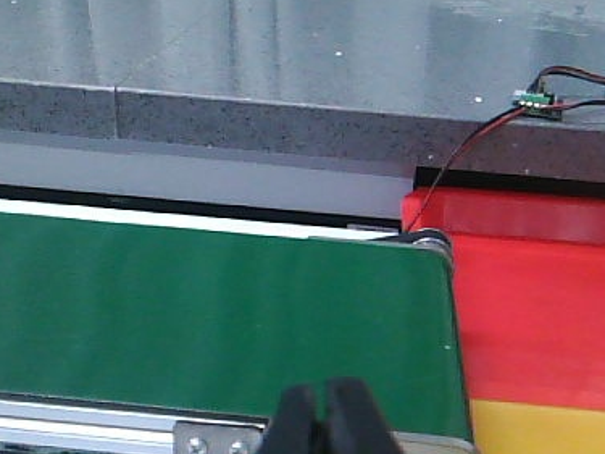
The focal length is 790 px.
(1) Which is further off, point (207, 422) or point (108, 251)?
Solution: It's point (108, 251).
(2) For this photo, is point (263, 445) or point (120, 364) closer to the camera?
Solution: That's point (263, 445).
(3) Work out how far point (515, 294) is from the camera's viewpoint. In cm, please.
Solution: 52.0 cm or so.
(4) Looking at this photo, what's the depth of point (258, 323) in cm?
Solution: Approximately 35.2 cm.
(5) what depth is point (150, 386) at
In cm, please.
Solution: Maybe 30.7 cm.
